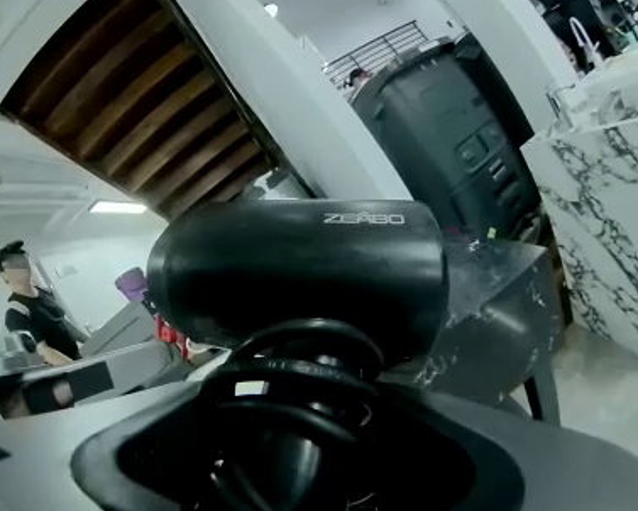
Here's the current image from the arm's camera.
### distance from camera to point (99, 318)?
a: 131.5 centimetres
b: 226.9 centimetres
b

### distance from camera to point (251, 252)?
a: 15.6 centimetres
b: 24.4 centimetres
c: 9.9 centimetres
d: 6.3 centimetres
c

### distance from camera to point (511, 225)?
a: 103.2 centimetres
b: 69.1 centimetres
a

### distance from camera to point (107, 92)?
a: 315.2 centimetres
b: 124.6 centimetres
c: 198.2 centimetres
b

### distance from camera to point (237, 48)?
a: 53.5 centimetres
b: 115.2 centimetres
b

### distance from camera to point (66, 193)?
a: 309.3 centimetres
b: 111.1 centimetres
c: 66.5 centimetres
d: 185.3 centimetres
d

